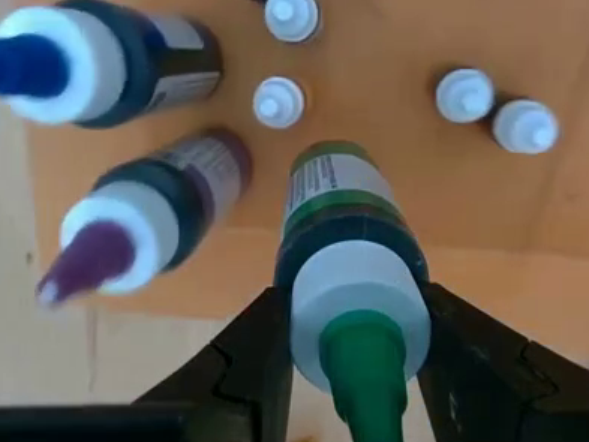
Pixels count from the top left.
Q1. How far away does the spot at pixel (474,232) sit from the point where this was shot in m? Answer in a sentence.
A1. The estimated depth of the spot at pixel (474,232) from the camera is 0.213 m.

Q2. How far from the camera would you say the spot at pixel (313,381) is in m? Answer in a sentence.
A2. Along the camera's viewing axis, the spot at pixel (313,381) is 0.089 m out.

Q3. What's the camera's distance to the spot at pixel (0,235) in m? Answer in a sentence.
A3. Along the camera's viewing axis, the spot at pixel (0,235) is 0.244 m out.

